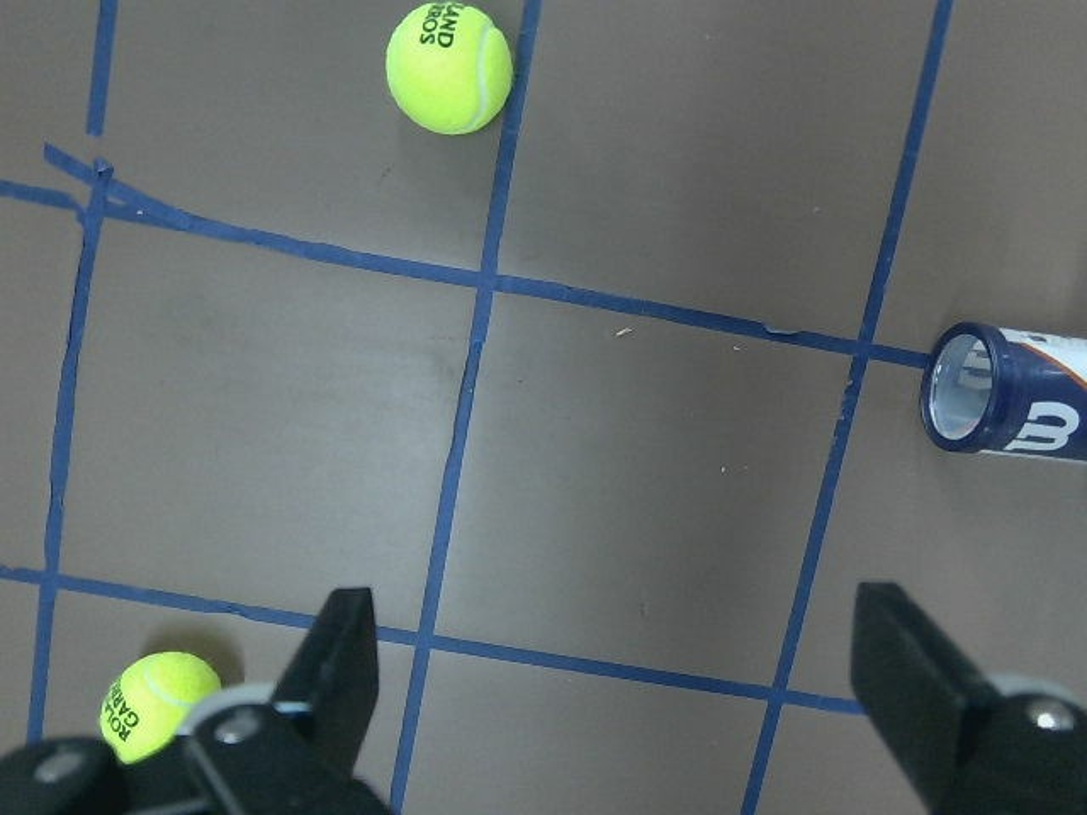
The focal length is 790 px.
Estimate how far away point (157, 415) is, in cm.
48.9
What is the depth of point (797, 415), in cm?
50.6
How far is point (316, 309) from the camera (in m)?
0.48
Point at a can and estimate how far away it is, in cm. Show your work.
Location: (1002, 389)
Opposite edges: (1001, 452), (1010, 331)
Size in the image = sqrt((1010 - 1001)^2 + (452 - 331)^2) = 121 px
True size: about 6.9 cm
Depth = focal length * true size / size in the image = 790 * 6.9 / 121 = 45.0 cm
